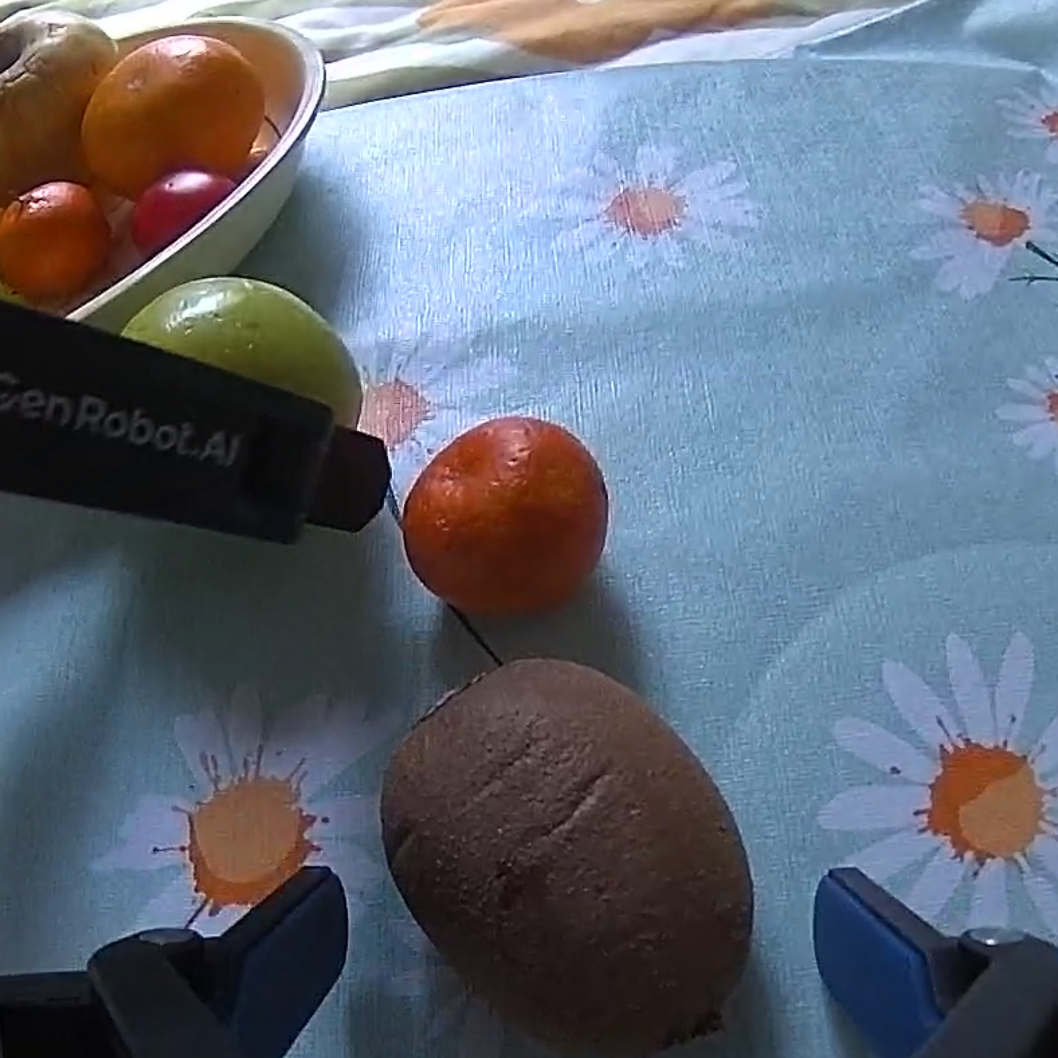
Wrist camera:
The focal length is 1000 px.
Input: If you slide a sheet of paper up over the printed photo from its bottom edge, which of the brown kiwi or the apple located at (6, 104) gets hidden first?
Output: The brown kiwi
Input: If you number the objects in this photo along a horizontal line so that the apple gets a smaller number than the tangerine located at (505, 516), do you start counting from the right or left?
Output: Left
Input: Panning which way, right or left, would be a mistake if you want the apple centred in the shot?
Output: Right
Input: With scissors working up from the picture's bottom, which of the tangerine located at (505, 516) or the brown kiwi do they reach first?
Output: The brown kiwi
